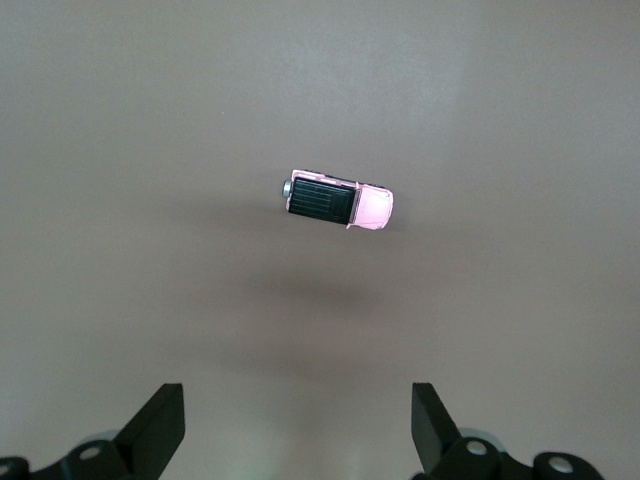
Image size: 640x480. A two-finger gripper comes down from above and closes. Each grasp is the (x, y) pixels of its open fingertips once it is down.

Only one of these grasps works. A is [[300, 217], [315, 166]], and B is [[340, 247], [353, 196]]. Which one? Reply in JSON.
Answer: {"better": "A", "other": "finger_hits_object"}

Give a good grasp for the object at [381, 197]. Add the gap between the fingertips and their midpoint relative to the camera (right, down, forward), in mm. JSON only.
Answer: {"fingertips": [[334, 227], [347, 171]], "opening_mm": 69, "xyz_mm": [21, -53, 466]}

